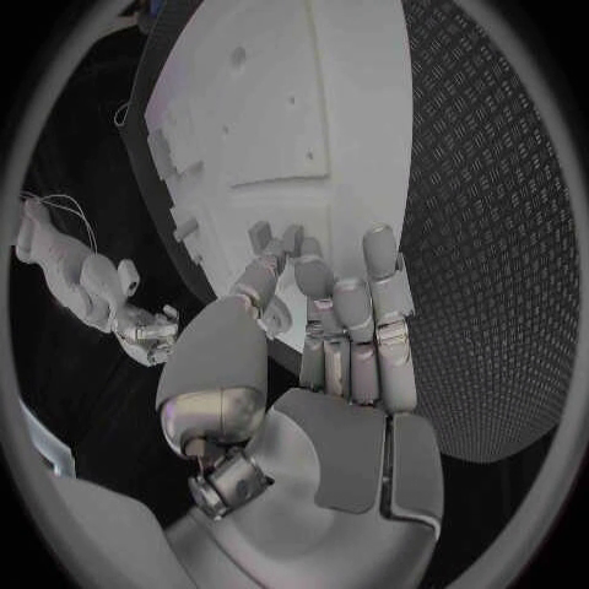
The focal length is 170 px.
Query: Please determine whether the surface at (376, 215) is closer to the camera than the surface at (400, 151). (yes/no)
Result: No.
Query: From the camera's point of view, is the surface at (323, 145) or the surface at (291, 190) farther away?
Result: The surface at (291, 190).
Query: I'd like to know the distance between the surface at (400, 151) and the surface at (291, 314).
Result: 188 mm.
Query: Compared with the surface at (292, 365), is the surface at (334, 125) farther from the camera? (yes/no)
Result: No.
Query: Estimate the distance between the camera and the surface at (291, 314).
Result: 224 mm.
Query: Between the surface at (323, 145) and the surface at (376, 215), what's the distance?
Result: 48 mm.
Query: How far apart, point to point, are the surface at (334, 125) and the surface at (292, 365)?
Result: 337 mm.
